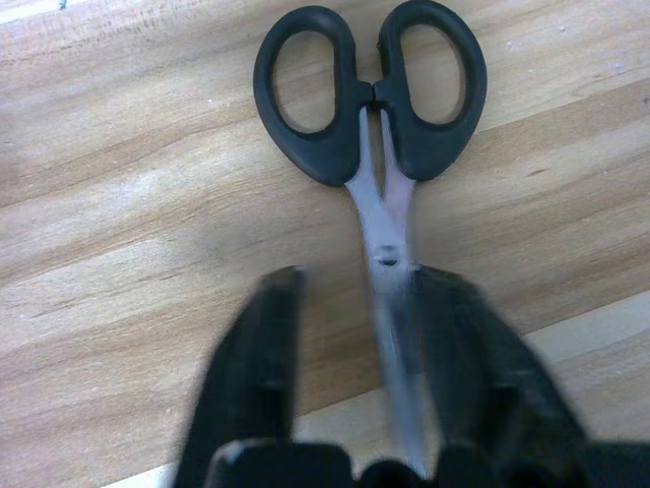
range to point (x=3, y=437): 11.3 cm.
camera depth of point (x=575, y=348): 11.7 cm.
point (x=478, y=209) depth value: 12.0 cm.
